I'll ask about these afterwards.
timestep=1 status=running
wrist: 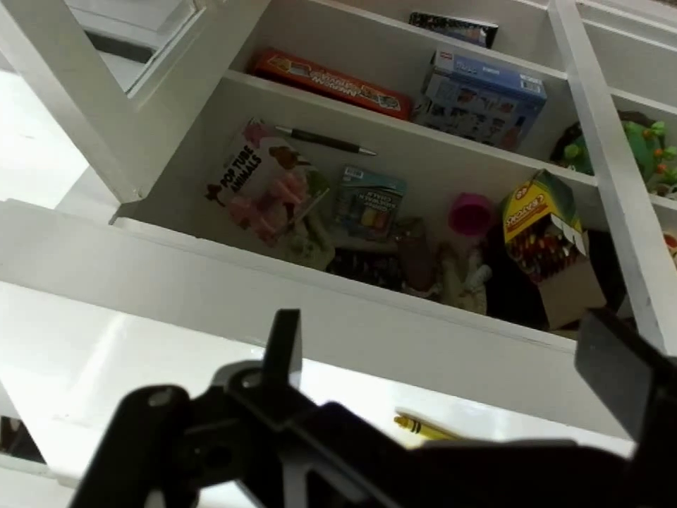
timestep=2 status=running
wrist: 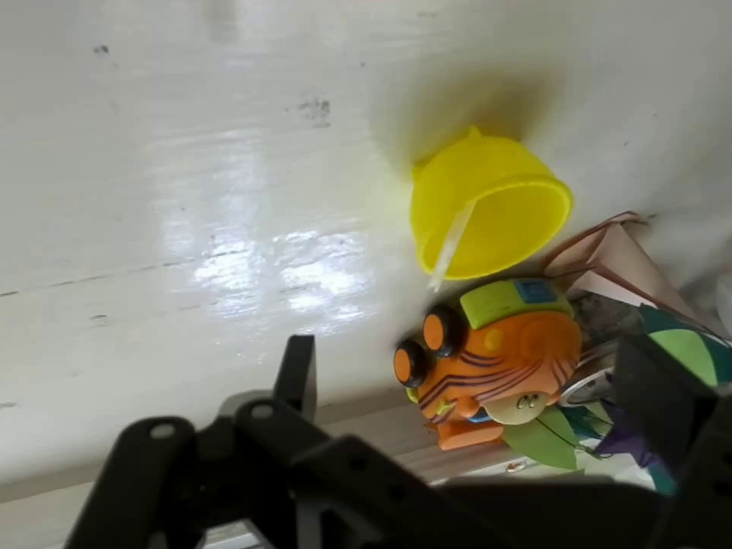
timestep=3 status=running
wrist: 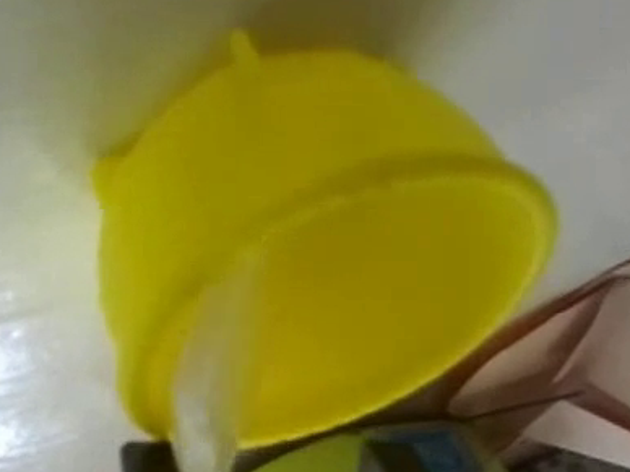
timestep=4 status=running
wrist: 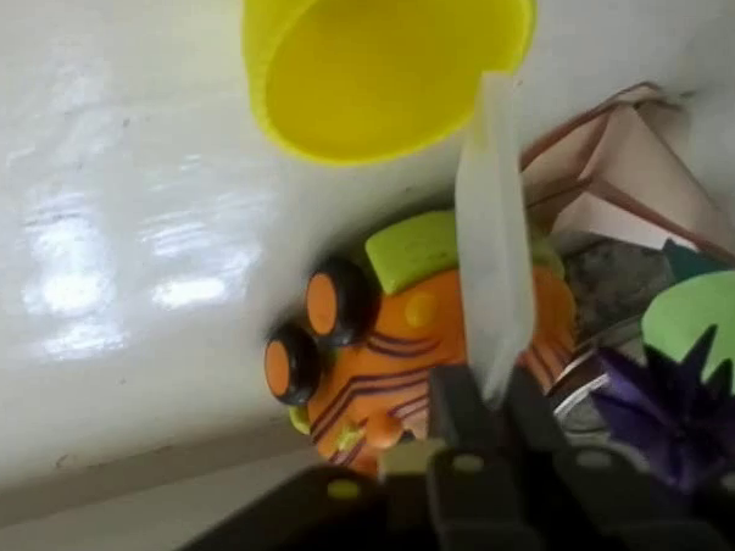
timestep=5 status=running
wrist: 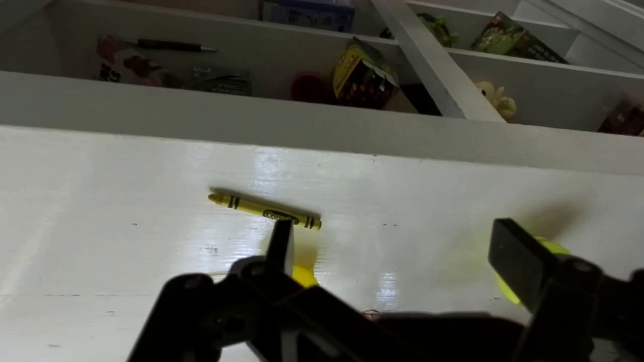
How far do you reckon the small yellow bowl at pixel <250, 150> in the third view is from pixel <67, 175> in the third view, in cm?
3.4
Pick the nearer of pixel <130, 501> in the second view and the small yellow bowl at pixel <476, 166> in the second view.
pixel <130, 501> in the second view
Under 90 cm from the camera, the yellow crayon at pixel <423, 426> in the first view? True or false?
True.
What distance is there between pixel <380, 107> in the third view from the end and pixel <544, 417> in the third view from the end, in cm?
16.7
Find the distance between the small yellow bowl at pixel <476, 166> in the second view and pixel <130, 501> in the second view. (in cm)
14.0
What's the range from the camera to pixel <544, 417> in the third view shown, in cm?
29.0
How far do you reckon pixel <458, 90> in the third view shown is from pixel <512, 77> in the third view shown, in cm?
0.8
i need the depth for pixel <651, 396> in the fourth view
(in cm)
21.5
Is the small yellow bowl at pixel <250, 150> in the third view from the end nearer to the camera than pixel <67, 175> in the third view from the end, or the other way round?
small yellow bowl at pixel <250, 150> in the third view from the end
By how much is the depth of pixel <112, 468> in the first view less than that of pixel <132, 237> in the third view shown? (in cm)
5.5
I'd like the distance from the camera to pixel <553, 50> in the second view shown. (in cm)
17.8
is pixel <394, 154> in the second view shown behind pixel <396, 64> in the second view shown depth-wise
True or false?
True.
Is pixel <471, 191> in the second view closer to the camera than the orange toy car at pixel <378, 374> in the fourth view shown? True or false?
True.
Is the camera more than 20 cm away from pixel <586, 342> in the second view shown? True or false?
True.
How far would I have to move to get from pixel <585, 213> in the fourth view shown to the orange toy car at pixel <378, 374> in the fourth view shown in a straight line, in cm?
9.1
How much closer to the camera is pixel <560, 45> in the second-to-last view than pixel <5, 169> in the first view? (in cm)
27.3
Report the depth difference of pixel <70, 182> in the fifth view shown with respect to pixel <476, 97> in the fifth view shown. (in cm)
-17.3
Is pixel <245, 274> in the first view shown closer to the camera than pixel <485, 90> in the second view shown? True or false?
False.
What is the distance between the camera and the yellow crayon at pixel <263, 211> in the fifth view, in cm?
27.2
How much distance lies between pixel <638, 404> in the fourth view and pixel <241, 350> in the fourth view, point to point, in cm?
16.5
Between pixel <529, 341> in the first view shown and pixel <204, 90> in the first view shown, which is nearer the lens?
pixel <529, 341> in the first view shown
